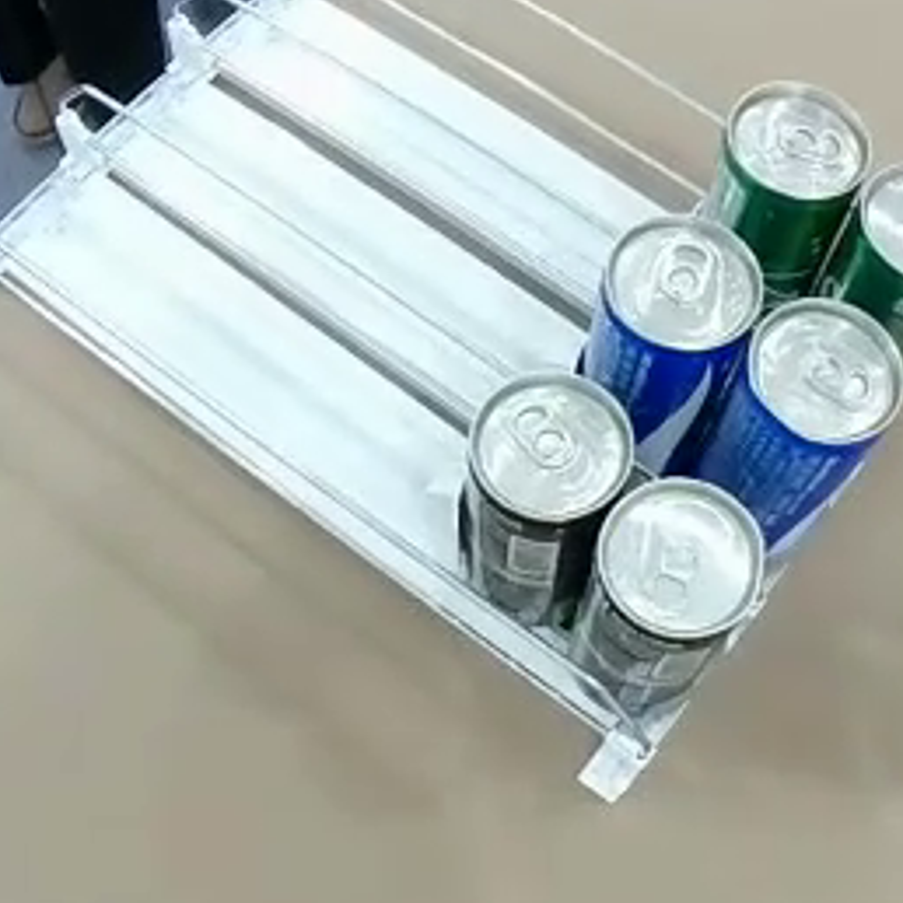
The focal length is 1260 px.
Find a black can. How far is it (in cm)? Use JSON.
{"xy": [551, 439], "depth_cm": 39.2}
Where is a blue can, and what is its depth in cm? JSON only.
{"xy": [677, 309], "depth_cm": 39.0}
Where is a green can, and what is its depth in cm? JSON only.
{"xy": [792, 145], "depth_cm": 41.2}
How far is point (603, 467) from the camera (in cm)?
39.0
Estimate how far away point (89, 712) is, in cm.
48.3
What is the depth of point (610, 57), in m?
0.59
